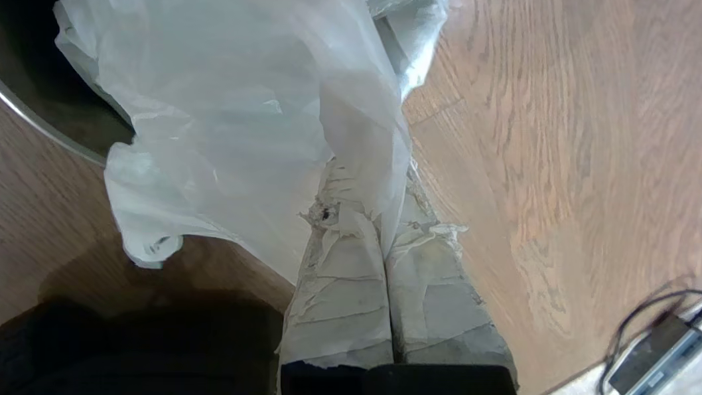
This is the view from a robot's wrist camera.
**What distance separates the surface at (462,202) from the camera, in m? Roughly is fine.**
~0.65 m

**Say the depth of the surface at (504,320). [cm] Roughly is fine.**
~81 cm

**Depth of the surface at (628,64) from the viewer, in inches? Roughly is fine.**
~24 in

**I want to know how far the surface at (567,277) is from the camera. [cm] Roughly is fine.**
~80 cm

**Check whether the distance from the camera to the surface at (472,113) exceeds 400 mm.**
yes

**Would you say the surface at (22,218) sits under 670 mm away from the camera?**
yes

